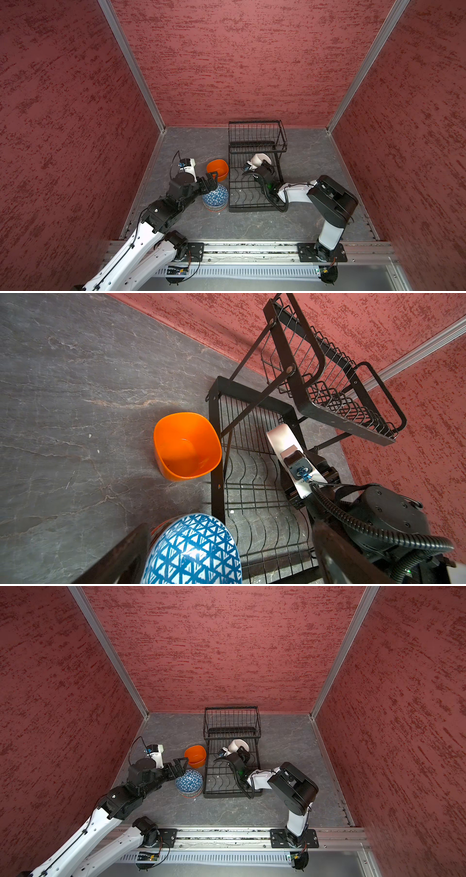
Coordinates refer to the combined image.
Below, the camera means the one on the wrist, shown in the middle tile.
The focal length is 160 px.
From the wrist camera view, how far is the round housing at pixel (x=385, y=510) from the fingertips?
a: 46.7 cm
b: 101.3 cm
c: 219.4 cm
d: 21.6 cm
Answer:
d
